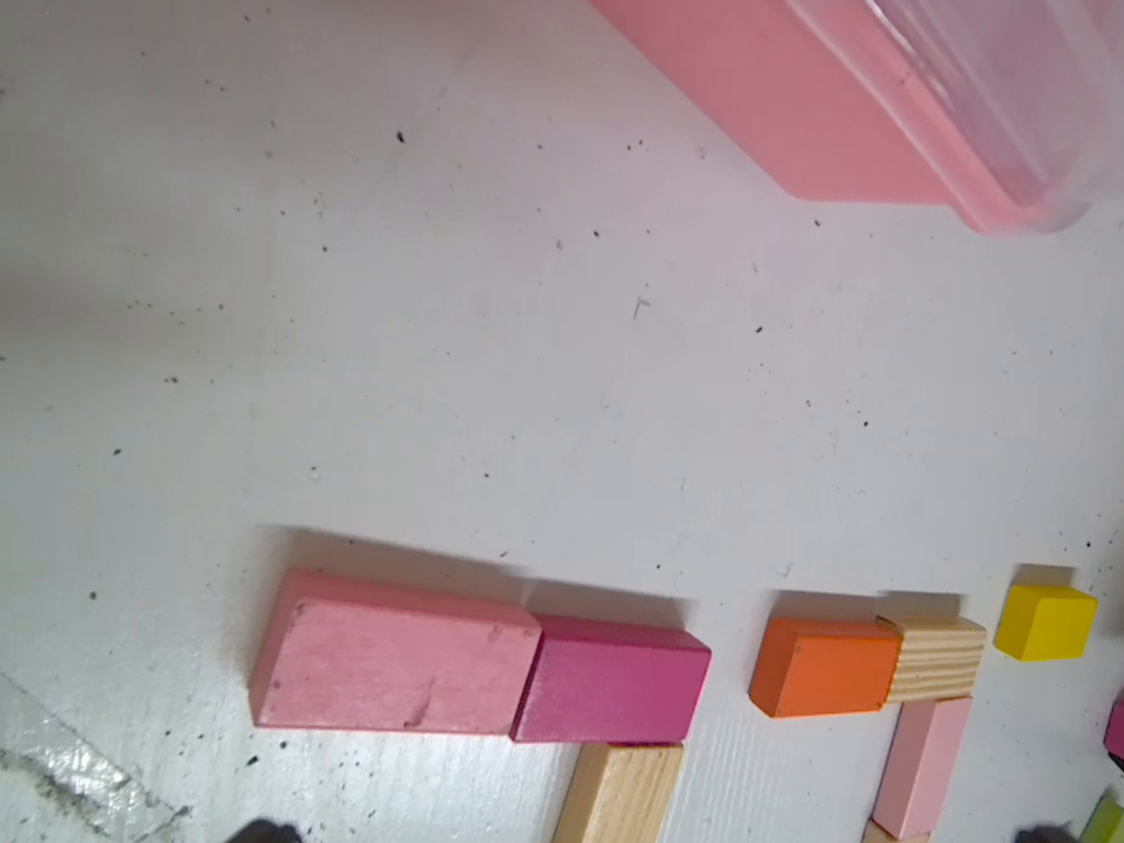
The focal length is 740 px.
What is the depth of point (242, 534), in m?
0.16
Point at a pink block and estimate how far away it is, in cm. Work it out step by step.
Location: (373, 654)
Edges: (263, 645), (523, 688)
Apparent size = √((523 − 263)² + (688 − 645)²) = 264 px
Physical size ≈ 6.1 cm
Distance from the camera = focal length × physical size ÷ apparent size = 740 × 6.1 ÷ 264 = 17.1 cm
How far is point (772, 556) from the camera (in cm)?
25.3
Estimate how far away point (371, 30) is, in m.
0.15
